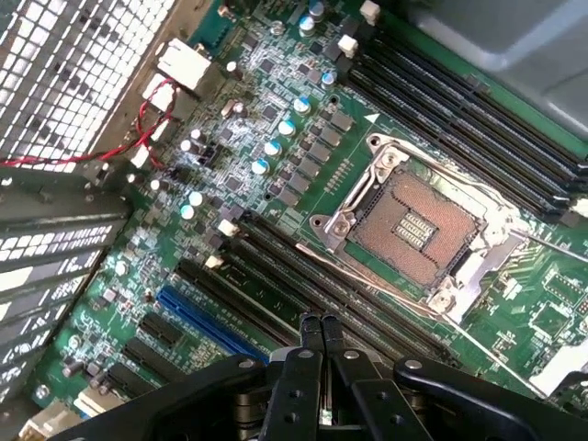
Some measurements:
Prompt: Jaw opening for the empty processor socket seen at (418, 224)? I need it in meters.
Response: It's about 0.058 meters across.

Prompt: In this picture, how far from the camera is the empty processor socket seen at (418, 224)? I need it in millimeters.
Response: Depth: 203 millimeters.

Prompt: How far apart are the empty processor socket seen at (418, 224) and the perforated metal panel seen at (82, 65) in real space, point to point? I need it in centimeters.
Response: It comes to 17.9 centimeters.

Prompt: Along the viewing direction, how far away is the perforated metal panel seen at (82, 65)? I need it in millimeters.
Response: Roughly 146 millimeters.

